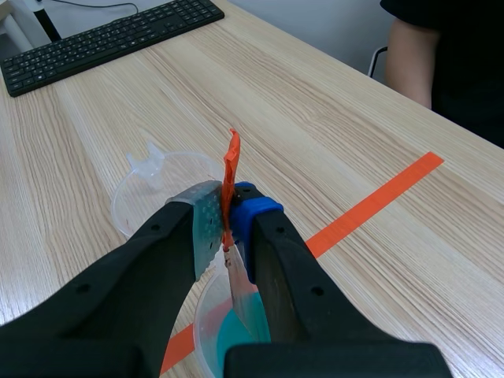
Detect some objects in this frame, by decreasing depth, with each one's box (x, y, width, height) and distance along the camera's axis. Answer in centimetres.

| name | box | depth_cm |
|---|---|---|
| black keyboard | [0, 0, 224, 97] | 54.3 |
| clear plastic container | [111, 143, 113, 94] | 28.8 |

